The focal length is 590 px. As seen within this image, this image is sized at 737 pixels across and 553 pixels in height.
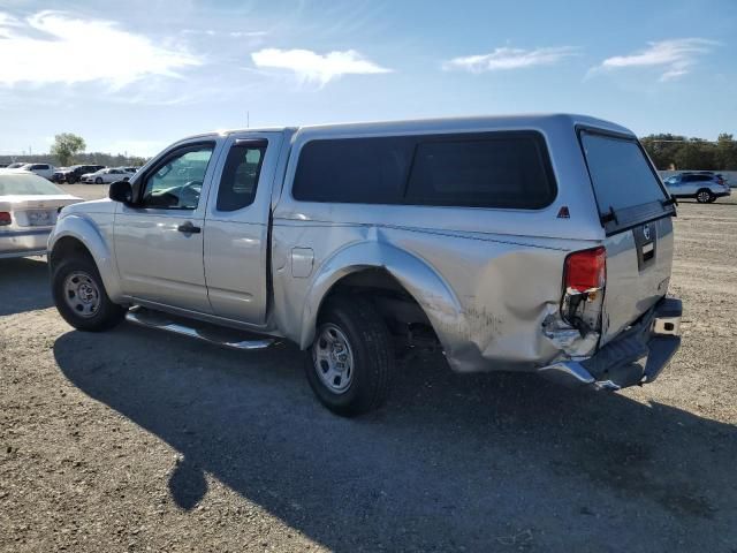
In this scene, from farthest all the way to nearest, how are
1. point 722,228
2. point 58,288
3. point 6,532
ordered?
point 722,228 → point 58,288 → point 6,532

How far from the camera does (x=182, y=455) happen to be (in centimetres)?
365

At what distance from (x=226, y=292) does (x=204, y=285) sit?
0.26 meters

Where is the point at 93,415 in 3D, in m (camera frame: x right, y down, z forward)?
(-1.94, 0.98, 4.19)

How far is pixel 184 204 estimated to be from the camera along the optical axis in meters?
5.05

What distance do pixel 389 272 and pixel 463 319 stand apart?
0.55 m

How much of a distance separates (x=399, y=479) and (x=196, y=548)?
116cm

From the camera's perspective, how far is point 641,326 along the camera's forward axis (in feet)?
12.7

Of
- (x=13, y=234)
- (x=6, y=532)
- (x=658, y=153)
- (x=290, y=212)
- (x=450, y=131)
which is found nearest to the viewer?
(x=6, y=532)

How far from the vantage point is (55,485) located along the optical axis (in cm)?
333

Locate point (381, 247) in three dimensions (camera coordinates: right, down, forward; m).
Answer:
(0.08, -0.19, 3.77)

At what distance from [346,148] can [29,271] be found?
308 inches

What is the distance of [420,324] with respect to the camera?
4.09m

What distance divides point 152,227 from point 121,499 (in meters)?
2.65

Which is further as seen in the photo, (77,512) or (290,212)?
(290,212)

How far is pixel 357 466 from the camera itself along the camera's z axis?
3.54 meters

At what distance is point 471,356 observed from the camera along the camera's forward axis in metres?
3.54

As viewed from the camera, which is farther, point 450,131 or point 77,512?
point 450,131

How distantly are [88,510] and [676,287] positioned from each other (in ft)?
25.8

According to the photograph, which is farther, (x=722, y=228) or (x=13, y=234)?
(x=722, y=228)

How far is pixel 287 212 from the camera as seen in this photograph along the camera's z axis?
4.33m

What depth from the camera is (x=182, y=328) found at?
200 inches

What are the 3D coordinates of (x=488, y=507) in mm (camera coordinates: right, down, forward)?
(637, 1223, 3139)
